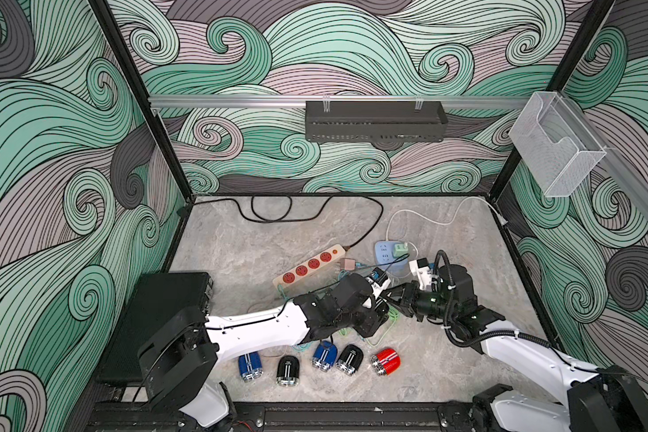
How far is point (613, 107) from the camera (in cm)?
76.1
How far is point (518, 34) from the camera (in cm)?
84.7
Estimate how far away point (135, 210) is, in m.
0.95
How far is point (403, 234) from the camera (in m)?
1.12
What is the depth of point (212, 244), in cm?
109.0
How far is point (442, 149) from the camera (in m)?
1.13
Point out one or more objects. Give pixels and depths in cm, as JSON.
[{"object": "black electric shaver", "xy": [351, 357], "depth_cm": 82.0}, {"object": "black base rail", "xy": [143, 418], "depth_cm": 76.0}, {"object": "black power strip cable", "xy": [265, 207], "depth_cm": 120.8}, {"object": "white power strip cable", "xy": [502, 220], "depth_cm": 119.0}]
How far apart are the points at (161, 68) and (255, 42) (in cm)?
28.7
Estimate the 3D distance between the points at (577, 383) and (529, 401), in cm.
18.5
